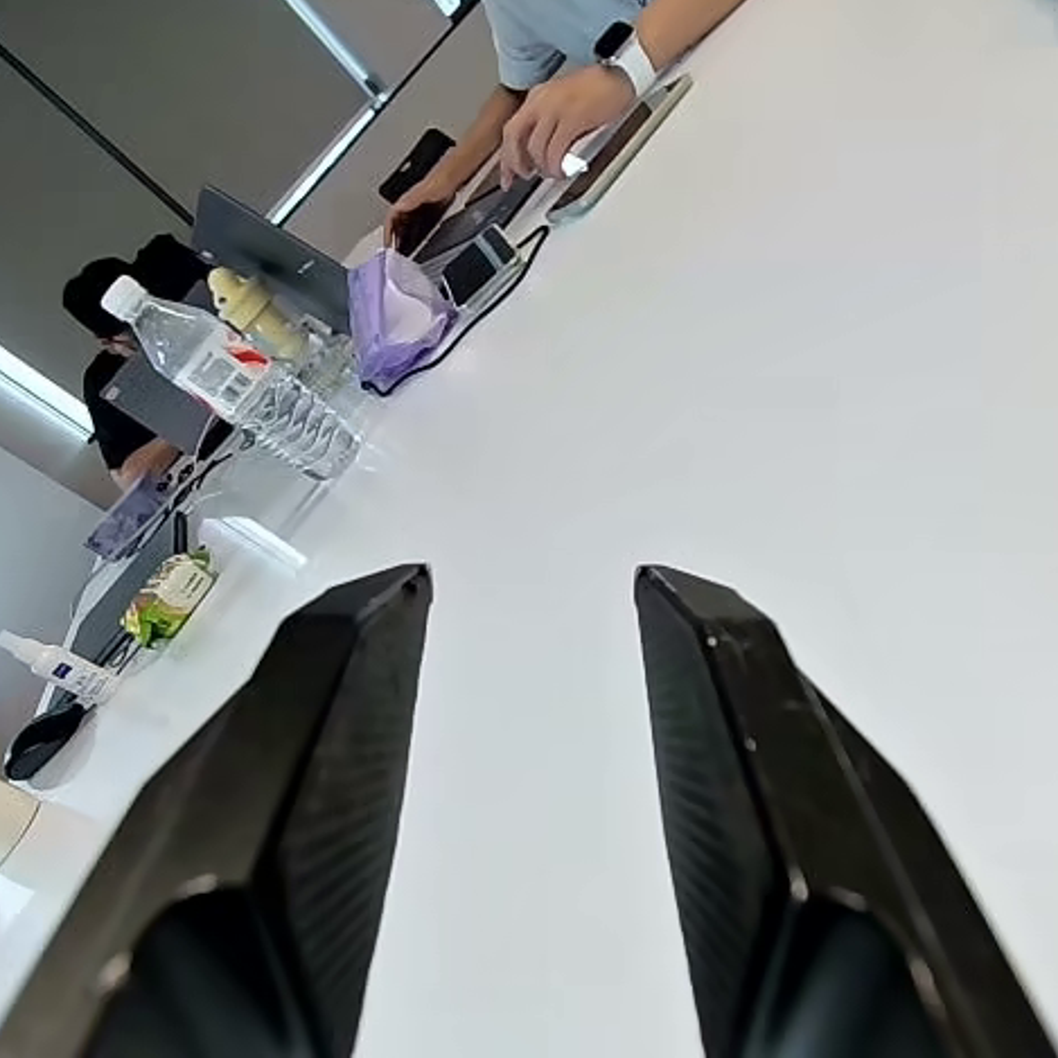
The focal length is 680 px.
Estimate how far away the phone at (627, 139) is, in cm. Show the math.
Real span ≈ 16.6 cm
Edges: (559, 222), (679, 78)
Span in the image = sqrt((679 - 559)^2 + (222 - 78)^2) = 187 px
Distance = focal length * real span / span in the image = 680 * 16.6 / 187 = 60.4 cm
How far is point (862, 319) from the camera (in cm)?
24.4
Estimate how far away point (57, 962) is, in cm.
5.1
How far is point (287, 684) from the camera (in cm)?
6.6
